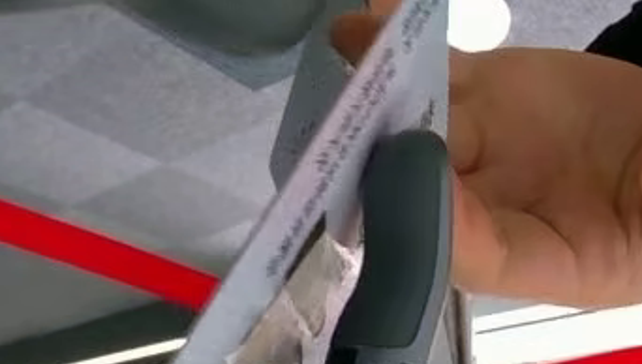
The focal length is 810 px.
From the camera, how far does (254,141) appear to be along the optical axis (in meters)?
2.576

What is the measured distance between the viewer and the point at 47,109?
2.395m

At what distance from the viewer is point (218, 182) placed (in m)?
2.880

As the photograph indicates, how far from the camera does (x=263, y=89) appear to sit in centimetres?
229.2

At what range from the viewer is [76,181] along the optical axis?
2856 mm

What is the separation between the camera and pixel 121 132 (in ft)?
8.278

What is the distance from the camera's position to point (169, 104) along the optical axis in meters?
2.362
